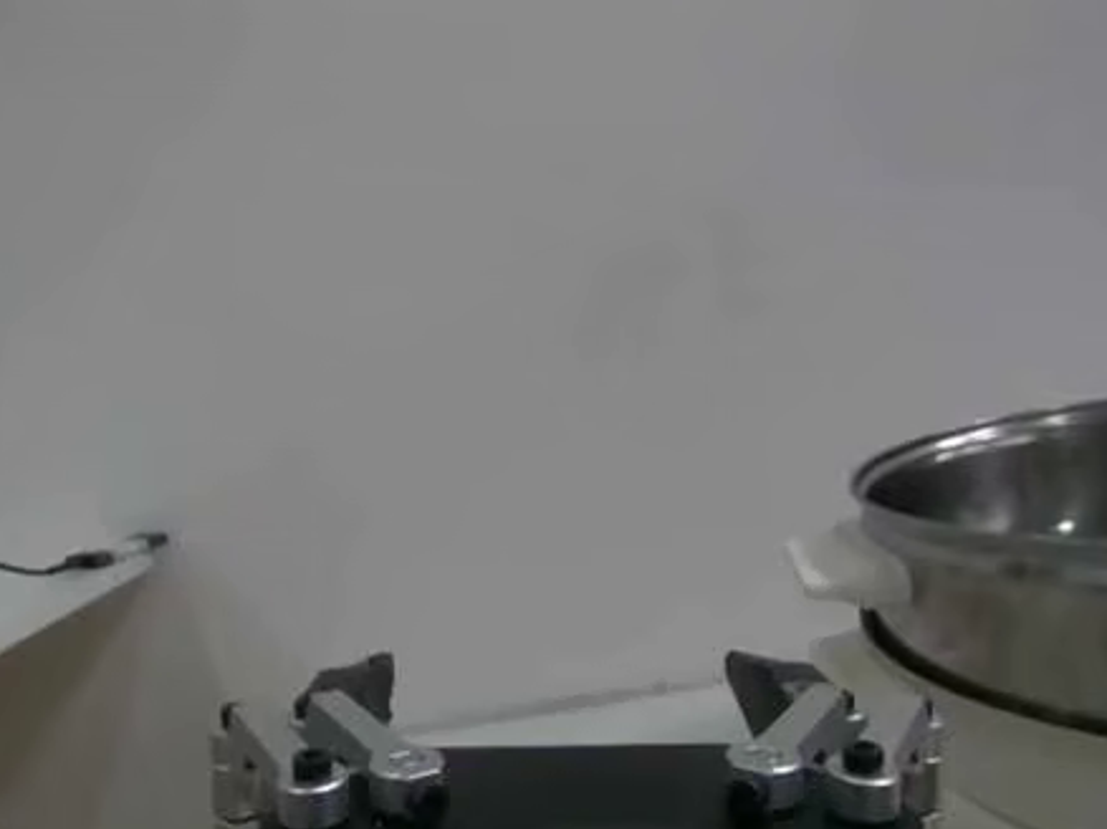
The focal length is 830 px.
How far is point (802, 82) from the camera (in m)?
0.65
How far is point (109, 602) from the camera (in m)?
0.73
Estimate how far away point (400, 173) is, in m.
0.67
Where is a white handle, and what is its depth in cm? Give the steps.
Position in the image: (845, 567)
Opposite edges: (801, 587), (892, 556)
Span in pixels = √((892 − 801)² + (587 − 556)²) = 96 px
Real span ≈ 4.1 cm
Depth = focal length × real span / span in pixels = 830 × 4.1 / 96 = 35.4 cm
